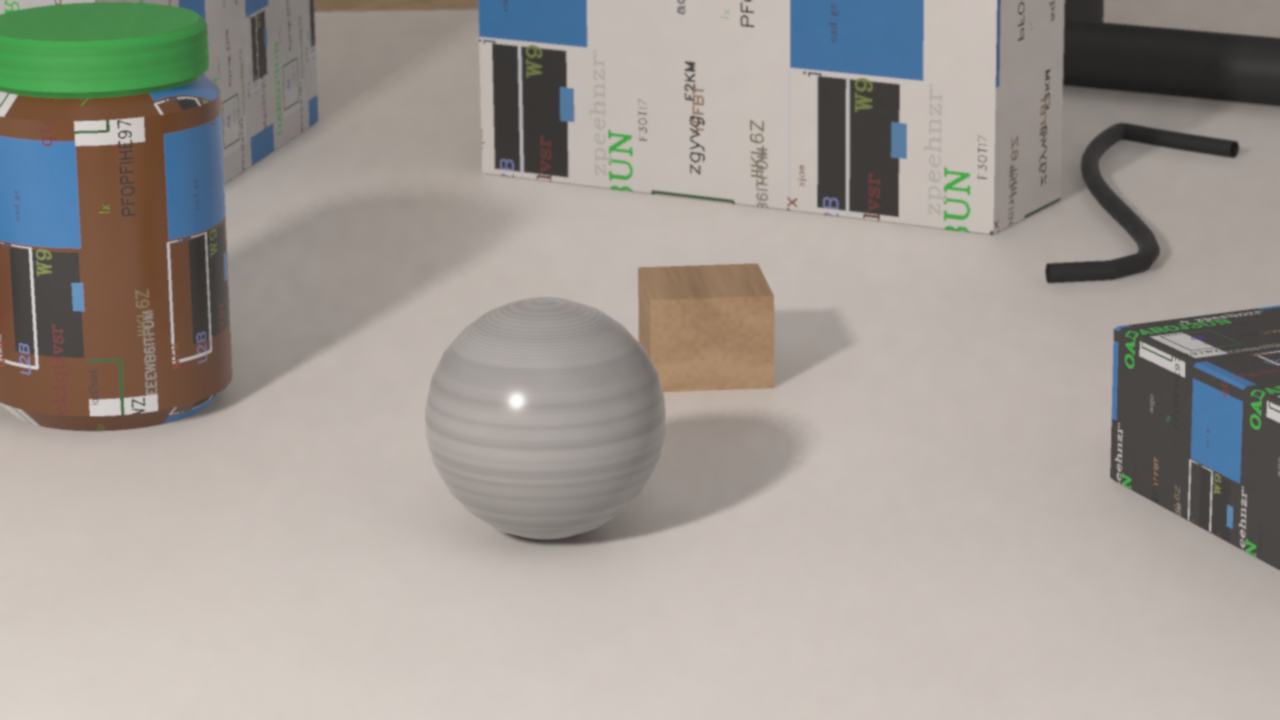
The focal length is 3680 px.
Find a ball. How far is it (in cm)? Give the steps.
Pixel: (545, 418)
Edge pixels: (545, 297), (545, 538)
Span in the image = 538 - 297 = 241 px
Physical span: about 5.7 cm
Depth = focal length * physical span / span in the image = 3680 * 5.7 / 241 = 87.0 cm
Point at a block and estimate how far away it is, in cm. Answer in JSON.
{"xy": [707, 326], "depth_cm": 99.8}
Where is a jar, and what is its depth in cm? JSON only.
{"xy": [110, 217], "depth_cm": 95.1}
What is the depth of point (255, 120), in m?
1.277
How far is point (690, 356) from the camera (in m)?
1.000
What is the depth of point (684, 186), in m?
1.221
